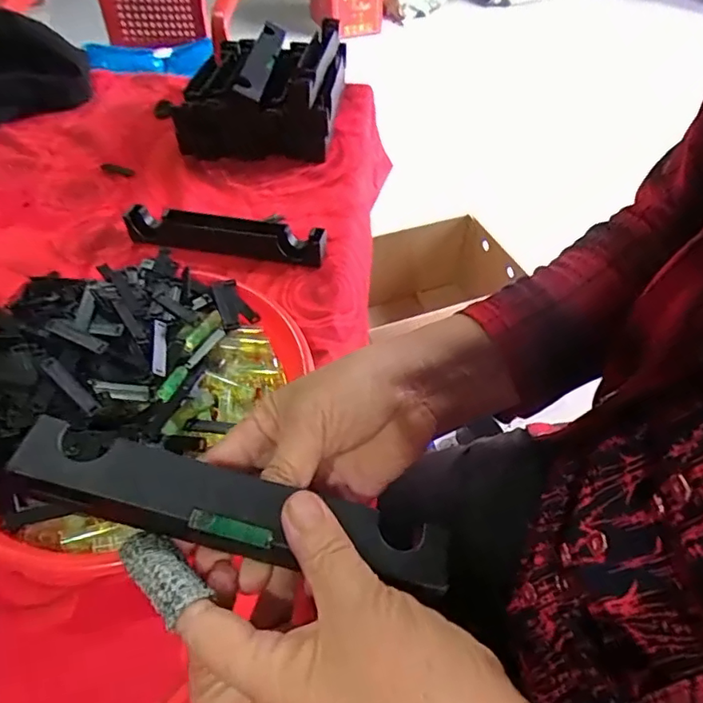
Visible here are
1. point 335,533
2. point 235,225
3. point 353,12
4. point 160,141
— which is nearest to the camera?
point 335,533

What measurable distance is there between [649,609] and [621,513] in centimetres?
4.6

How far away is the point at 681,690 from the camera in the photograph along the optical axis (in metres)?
0.175

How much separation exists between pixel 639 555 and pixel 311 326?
11.53 inches

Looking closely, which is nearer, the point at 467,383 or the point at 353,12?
the point at 467,383

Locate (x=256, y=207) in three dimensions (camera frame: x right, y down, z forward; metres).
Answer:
(-0.100, -0.153, 0.594)

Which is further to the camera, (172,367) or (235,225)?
(235,225)

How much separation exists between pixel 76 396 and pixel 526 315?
0.287 m

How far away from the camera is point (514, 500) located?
422 mm

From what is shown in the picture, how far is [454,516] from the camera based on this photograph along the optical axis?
0.425 meters

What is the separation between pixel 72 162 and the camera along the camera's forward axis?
63.3 centimetres

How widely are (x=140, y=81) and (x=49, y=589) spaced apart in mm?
678

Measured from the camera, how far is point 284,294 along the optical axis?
0.507m

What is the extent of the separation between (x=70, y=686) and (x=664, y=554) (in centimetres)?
31.2

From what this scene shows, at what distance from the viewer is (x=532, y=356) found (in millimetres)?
310

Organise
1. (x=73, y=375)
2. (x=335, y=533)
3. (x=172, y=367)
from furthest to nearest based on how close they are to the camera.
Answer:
(x=172, y=367)
(x=73, y=375)
(x=335, y=533)

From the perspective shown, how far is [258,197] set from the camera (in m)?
0.605

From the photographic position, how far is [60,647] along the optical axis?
0.314 m

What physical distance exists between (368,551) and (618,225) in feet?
0.787

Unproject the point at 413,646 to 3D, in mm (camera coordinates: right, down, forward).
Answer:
(21, 102, 194)

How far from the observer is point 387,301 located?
4.085 feet

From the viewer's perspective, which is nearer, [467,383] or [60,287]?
[467,383]

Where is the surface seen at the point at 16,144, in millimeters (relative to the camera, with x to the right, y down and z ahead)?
(-392, -242, 654)
